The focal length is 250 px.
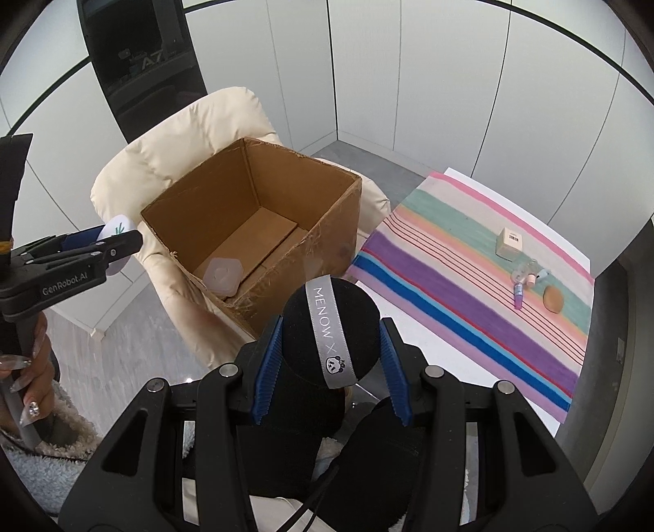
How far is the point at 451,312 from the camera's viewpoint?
1.364 feet

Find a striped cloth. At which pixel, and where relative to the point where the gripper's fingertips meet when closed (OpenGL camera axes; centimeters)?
[449, 262], offset (24.9, 3.1, -34.5)

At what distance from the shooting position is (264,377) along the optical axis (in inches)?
3.02

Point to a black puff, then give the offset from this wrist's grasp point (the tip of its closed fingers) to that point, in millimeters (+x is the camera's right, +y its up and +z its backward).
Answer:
(331, 327), offset (0, 7, 24)

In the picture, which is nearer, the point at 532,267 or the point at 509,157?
the point at 532,267

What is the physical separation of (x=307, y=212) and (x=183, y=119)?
16.10 inches

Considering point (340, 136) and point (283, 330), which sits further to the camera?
point (340, 136)

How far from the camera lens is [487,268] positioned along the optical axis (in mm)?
456

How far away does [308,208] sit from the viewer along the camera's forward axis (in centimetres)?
52.2

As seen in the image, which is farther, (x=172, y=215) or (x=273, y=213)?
(x=273, y=213)

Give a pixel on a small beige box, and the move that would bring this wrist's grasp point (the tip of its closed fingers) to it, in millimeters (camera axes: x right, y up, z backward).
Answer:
(511,242), offset (392, 72, -306)

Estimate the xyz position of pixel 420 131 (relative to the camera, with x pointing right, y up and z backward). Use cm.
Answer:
(46.6, 64.6, -109.3)

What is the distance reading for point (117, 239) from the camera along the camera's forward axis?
5.52 inches

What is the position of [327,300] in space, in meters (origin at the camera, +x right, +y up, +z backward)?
(0.000, -0.018, -0.112)

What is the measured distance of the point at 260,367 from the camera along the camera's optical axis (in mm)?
78

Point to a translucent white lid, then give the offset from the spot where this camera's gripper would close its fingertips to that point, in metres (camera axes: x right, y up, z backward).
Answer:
(222, 275), offset (-0.223, 0.003, -0.368)

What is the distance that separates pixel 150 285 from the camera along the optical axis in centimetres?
102.5

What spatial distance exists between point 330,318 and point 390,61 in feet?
4.192

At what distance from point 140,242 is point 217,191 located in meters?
0.363

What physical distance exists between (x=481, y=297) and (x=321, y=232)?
33.9 centimetres

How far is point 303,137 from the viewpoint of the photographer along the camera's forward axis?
1330 millimetres
